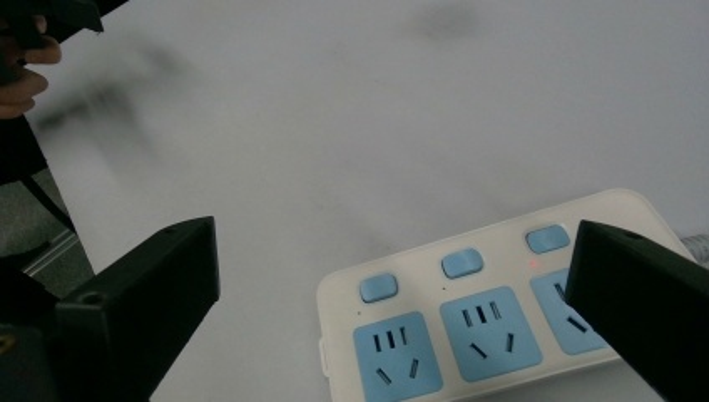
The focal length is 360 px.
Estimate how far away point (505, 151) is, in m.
0.232
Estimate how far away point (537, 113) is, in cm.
24.1
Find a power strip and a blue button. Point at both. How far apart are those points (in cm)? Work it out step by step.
Power strip: at (448, 322), depth ≈ 16.2 cm
Blue button: at (462, 263), depth ≈ 17.3 cm
Offset across the image ≈ 2.6 cm
Depth offset = 17.3 - 16.2 = 1.1 cm
Distance = √(offset across the image² + depth offset²) = √(2.6² + 1.1²) = 2.8 cm
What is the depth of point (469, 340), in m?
0.156
